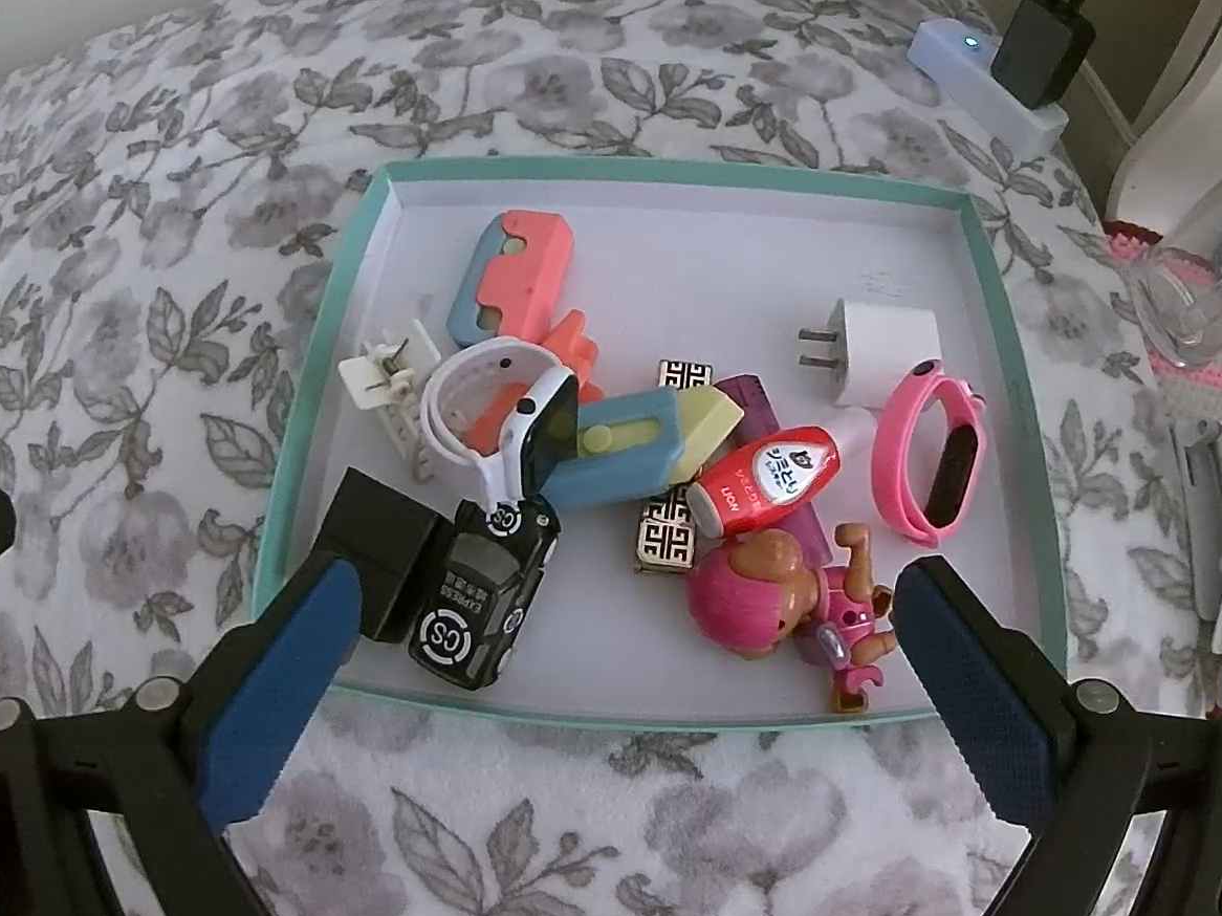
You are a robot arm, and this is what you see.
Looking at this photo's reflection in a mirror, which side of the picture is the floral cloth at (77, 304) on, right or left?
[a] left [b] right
b
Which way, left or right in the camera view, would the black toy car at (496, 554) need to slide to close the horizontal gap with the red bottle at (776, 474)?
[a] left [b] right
b
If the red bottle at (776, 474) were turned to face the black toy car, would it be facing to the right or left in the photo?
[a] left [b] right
a
